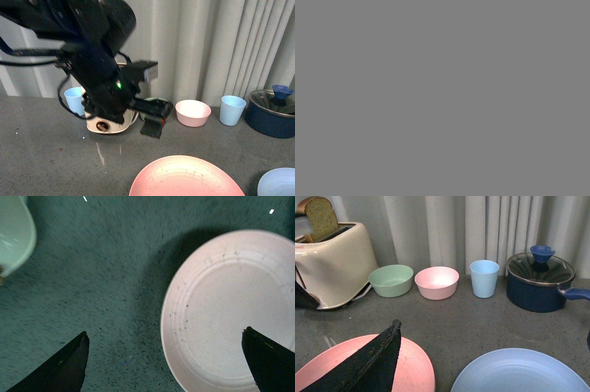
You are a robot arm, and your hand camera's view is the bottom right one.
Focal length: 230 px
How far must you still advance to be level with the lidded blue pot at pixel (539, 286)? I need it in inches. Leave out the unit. 14.3
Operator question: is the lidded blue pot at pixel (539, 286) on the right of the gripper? yes
